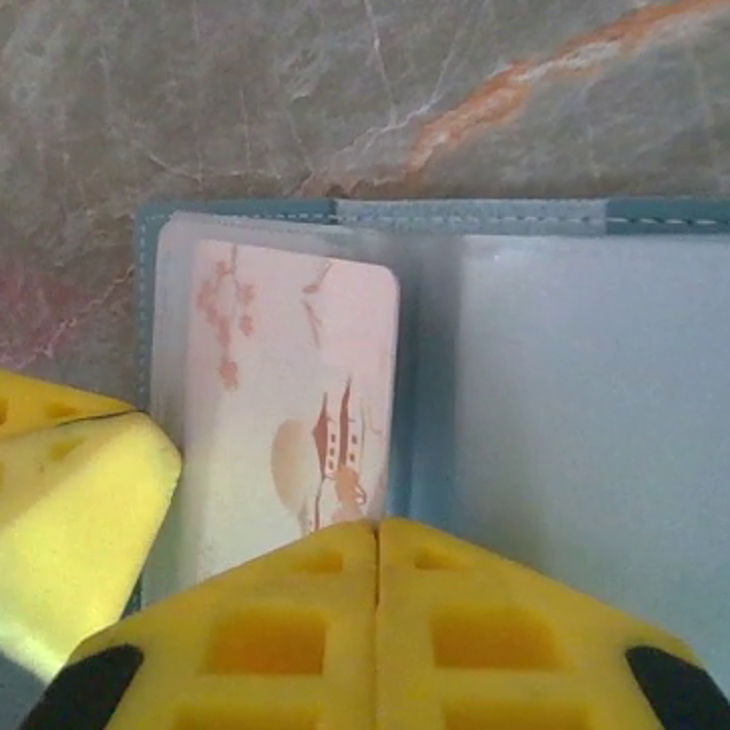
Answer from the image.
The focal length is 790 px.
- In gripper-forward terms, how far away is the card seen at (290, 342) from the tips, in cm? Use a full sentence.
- Along the gripper's pointing direction, the card seen at (290, 342) lies ahead of the fingertips by 3 cm.
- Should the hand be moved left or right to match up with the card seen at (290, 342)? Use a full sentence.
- Measured against the claw, the card seen at (290, 342) lies left.
